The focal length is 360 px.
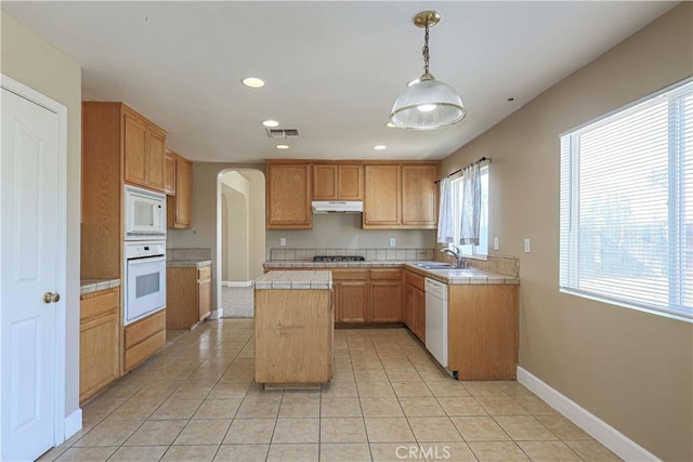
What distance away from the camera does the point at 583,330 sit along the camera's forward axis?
7.77 feet

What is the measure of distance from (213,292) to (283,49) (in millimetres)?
4241

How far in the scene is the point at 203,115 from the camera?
3.32 meters

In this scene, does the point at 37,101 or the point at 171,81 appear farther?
the point at 171,81

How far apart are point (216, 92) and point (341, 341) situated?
3034mm

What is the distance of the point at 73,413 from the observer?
2314 mm

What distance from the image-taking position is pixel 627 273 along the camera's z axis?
2078 millimetres

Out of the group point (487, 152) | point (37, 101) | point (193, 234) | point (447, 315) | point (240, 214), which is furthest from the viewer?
point (240, 214)

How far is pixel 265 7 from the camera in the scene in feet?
5.67

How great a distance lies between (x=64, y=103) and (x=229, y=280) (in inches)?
288

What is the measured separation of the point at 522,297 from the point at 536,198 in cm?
84

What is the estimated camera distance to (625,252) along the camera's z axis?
6.89ft

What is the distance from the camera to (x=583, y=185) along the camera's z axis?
2.45 m

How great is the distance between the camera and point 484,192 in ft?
13.0

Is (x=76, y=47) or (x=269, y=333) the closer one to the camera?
(x=76, y=47)

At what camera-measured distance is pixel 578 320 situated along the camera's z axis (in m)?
2.41

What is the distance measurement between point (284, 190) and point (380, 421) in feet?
11.4

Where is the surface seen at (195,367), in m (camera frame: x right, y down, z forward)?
(-1.45, 1.31, 3.49)

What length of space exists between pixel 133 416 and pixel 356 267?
9.96ft

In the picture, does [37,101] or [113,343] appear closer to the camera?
[37,101]

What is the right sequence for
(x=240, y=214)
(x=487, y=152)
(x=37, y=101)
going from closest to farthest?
(x=37, y=101)
(x=487, y=152)
(x=240, y=214)

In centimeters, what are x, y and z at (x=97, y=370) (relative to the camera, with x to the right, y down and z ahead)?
(-185, 104, 271)

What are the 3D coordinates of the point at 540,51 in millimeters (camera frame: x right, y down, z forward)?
(1156, -1069, 2166)
